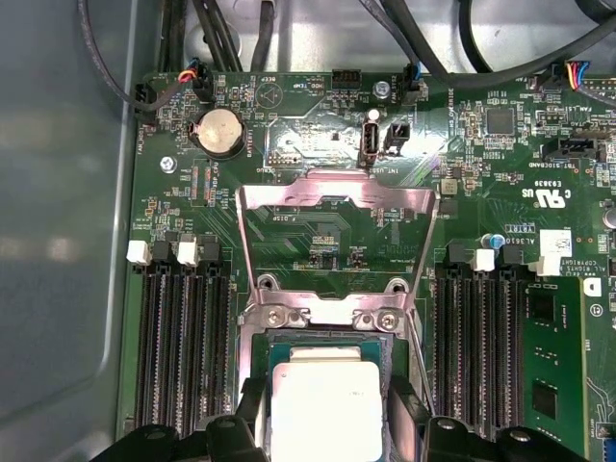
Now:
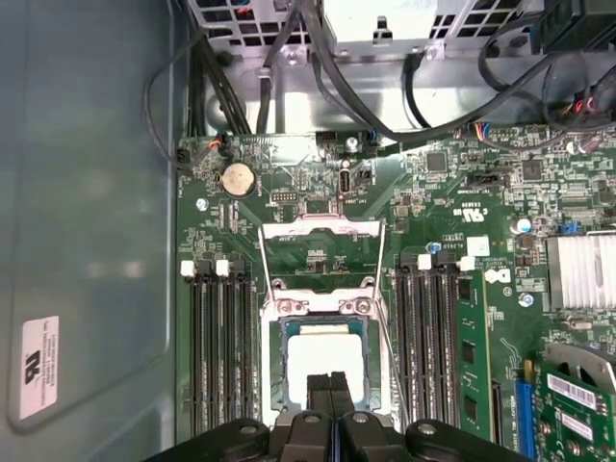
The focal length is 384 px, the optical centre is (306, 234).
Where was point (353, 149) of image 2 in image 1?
[384, 98]
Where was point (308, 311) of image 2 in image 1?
[308, 323]
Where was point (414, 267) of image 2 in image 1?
[465, 267]
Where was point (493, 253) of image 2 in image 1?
[577, 254]
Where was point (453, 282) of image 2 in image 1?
[521, 292]
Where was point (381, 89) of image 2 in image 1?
[424, 22]
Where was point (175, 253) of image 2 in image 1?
[127, 231]
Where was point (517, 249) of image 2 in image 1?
[612, 250]
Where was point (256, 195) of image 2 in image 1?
[244, 156]
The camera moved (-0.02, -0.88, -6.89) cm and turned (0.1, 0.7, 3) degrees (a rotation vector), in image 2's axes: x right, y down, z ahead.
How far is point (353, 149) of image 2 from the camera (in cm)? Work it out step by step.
Same point in image 1: (384, 98)
Lens distortion: small
With the camera's turn undone = (384, 98) rotated by (-0.1, -0.7, -3) degrees = (372, 95)
Shift in y = 95 - 149 = -54 px
Pixels from centre = 95 - 234 = -139 px
Depth = (focal length × move down - pixels from centre × move ahead) / shift = (384 × (-0.88) - (-139) × (-6.89)) / (-54) = (-337.92 - 957.71) / (-54) = -1295.63 / (-54) = 24.0 cm
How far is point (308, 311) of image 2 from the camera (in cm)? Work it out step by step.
Same point in image 1: (308, 323)
Lens distortion: small
With the camera's turn undone = (308, 323) rotated by (-0.1, -0.7, -3) degrees = (308, 324)
Shift in y = 324 - 311 = 13 px
Pixels from centre = 324 - 234 = 90 px
Depth = (focal length × move down - pixels from centre × move ahead) / shift = (384 × (-0.88) - 90 × (-6.89)) / 13 = (-337.92 - (-620.1)) / 13 = 282.18 / 13 = 21.7 cm
